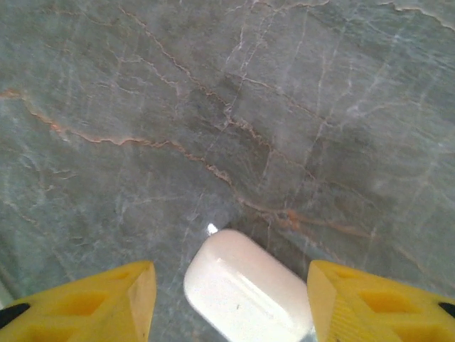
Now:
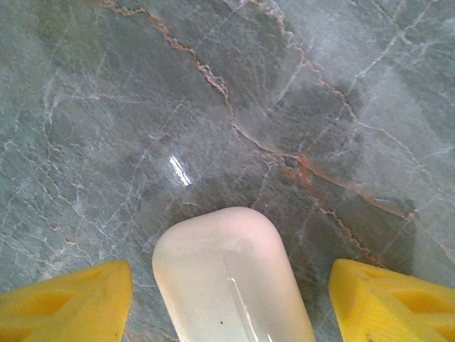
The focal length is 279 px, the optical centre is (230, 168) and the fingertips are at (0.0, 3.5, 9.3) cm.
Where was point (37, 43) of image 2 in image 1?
[107, 175]
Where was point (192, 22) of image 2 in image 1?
[198, 142]
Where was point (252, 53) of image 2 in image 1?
[239, 153]
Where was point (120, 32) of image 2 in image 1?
[156, 157]
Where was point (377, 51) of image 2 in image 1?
[314, 135]
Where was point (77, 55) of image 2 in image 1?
[132, 176]
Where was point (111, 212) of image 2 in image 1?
[172, 277]
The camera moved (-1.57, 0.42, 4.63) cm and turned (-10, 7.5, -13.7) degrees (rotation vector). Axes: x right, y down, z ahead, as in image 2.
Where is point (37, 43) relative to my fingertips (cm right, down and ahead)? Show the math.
Match in image 1: (107, 175)
Lens distortion: small
Without the rotation = (107, 175) rotated by (10, -7.5, 13.7) degrees = (66, 88)
Shift in y = 88 - 43 = 45 px
Pixels from centre = 88 - 168 = -80 px
Depth = (focal length * move down - pixels from centre * move ahead) / shift = (279 * 0.42 - (-80) * 4.63) / 45 = (117.18 - (-370.4)) / 45 = 487.58 / 45 = 10.8 cm
Right of the camera = (x - centre x) * depth / focal length = (37 - 230) * 10.8 / 279 = -7.5 cm
Down from the camera = (y - centre y) * depth / focal length = (43 - 168) * 10.8 / 279 = -4.8 cm
From the fingertips = (right, down, depth) - fingertips = (-7.5, -4.8, 10.8) - (0.0, 3.5, 9.3) = (-7.5, -8.3, 1.5) cm
Between the fingers? no
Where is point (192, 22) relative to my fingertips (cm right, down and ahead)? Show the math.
Match in image 1: (198, 142)
Lens distortion: small
Without the rotation = (198, 142) rotated by (10, -7.5, 13.7) degrees = (172, 79)
Shift in y = 79 - 22 = 57 px
Pixels from centre = 79 - 168 = -89 px
Depth = (focal length * move down - pixels from centre * move ahead) / shift = (279 * 0.42 - (-89) * 4.63) / 57 = (117.18 - (-412.07)) / 57 = 529.25 / 57 = 9.3 cm
Right of the camera = (x - centre x) * depth / focal length = (192 - 230) * 9.3 / 279 = -1.3 cm
Down from the camera = (y - centre y) * depth / focal length = (22 - 168) * 9.3 / 279 = -4.9 cm
From the fingertips = (right, down, depth) - fingertips = (-1.3, -4.9, 9.3) - (0.0, 3.5, 9.3) = (-1.3, -8.4, 0.0) cm
Between the fingers? no
